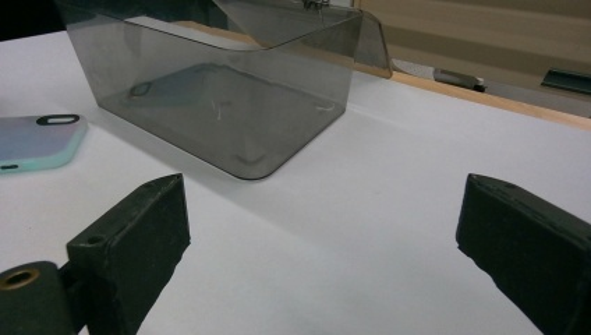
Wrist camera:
<question>What is the distance between the camera and the phone case at (x=39, y=143)? I need it in inches.</question>
<answer>Approximately 9.9 inches</answer>
<question>The spot at (x=191, y=69): less than 6 inches from camera? Yes or no?</question>
<answer>No</answer>
<question>Can you tell me which is farther away, the box at (x=230, y=105) or the spot at (x=57, y=27)?</question>
<answer>The spot at (x=57, y=27)</answer>
<question>Which of the spot at (x=156, y=115) and the spot at (x=431, y=62) is at the greater distance from the camera?</question>
<answer>The spot at (x=431, y=62)</answer>
<question>Of the two, the spot at (x=318, y=84) and the spot at (x=378, y=50), which one is farther back?</question>
<answer>The spot at (x=378, y=50)</answer>
<question>What distance is the spot at (x=315, y=110) from the camera at? I need it in inches.</question>
<answer>Approximately 10.2 inches</answer>
